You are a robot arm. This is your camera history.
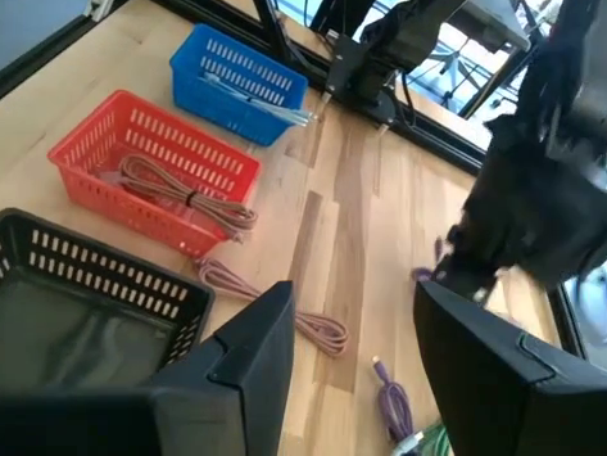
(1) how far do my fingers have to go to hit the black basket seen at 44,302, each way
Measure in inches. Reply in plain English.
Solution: The gripper-frame move from the fingertips to the black basket seen at 44,302 is 8.5 inches left, 4.1 inches down and 6.7 inches forward.
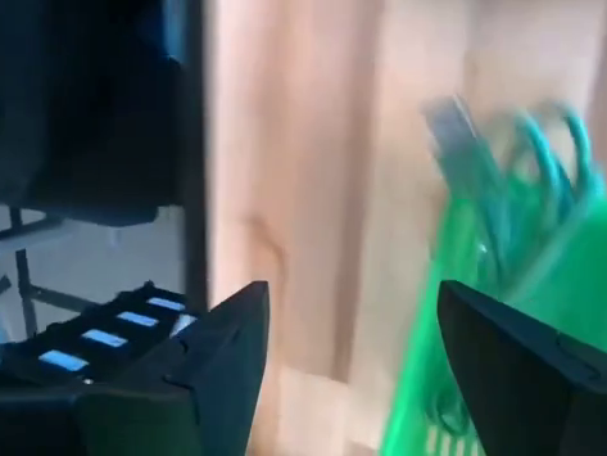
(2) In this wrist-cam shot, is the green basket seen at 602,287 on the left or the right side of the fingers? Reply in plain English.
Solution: The green basket seen at 602,287 lies to the gripper's right.
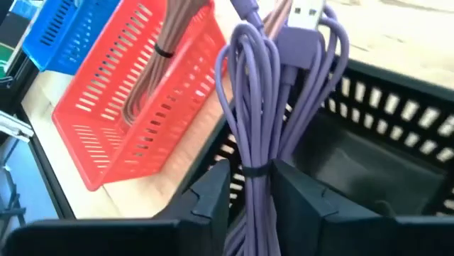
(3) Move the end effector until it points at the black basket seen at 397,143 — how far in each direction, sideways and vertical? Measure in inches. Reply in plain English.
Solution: Centering the claw on the black basket seen at 397,143 means moving it 3.1 inches right and 0.2 inches up.
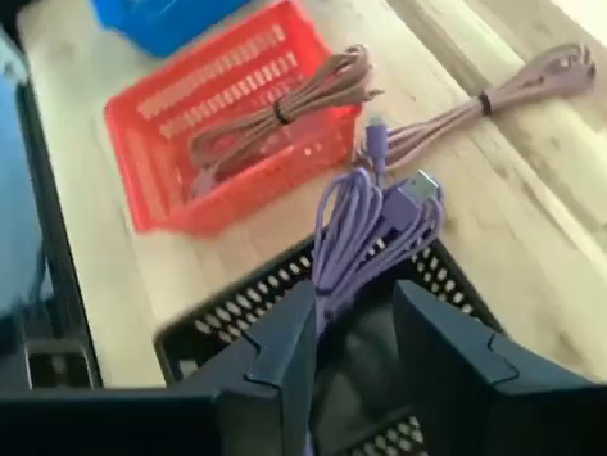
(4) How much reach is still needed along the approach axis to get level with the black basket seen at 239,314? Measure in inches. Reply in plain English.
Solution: The axial distance from the jaws to the black basket seen at 239,314 is 4.3 inches.
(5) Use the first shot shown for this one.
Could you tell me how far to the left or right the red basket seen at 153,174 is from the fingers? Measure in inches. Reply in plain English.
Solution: To be in line with the red basket seen at 153,174, the fingertips should slide 6.7 inches left.
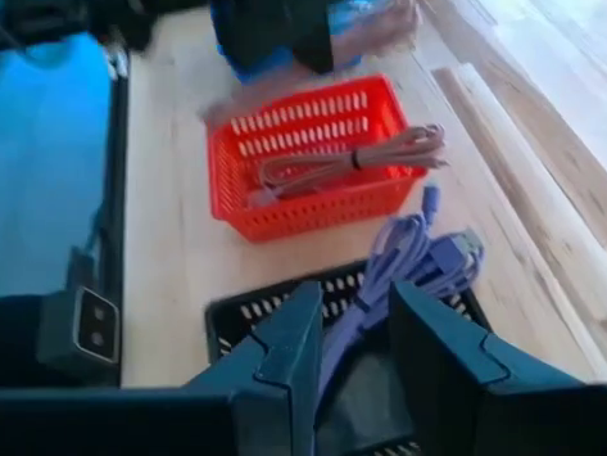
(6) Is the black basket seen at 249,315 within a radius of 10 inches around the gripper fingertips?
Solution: yes
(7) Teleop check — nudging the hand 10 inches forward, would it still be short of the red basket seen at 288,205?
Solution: no
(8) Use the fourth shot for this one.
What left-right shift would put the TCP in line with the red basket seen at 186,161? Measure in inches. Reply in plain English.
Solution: To be in line with the red basket seen at 186,161, the fingertips should slide 4.6 inches left.
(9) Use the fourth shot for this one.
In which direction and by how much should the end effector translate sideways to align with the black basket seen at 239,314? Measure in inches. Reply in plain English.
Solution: I need to move sideways to line up with the black basket seen at 239,314, and the move is 2.3 inches left.
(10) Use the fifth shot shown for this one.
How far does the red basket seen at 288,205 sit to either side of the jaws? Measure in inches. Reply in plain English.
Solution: I need to move sideways to line up with the red basket seen at 288,205, and the move is 1.3 inches left.
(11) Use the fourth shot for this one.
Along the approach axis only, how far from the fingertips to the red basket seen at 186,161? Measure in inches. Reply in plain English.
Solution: Along the tool axis, the red basket seen at 186,161 sits beyond the tool tip by 8.8 inches.
